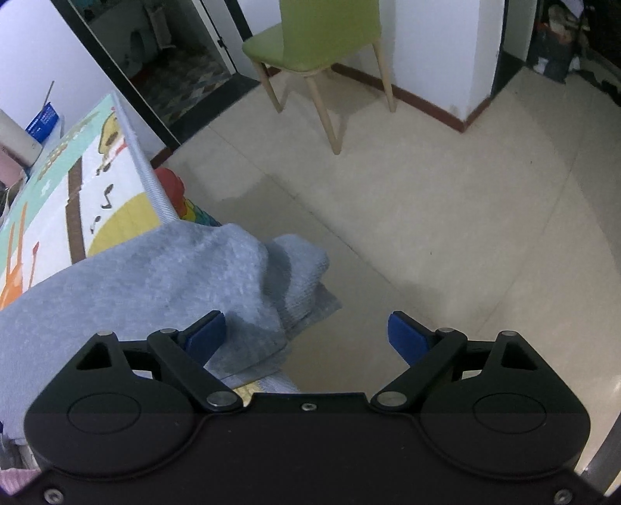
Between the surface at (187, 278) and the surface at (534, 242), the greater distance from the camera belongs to the surface at (534, 242).
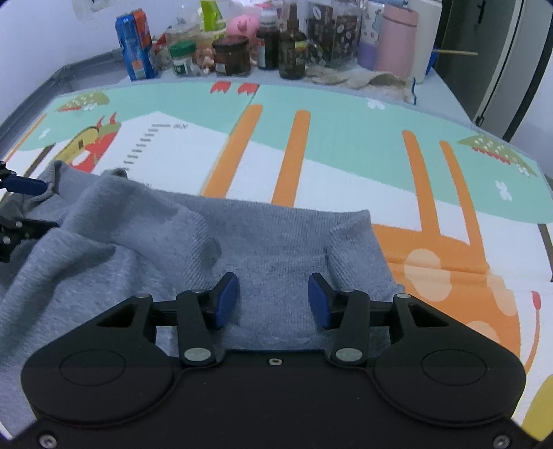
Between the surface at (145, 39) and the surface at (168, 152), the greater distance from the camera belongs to the surface at (145, 39).
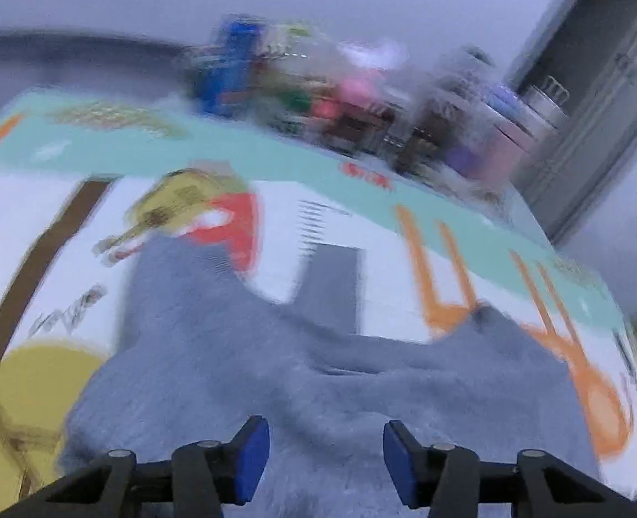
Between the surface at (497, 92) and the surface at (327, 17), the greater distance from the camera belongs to the surface at (327, 17).
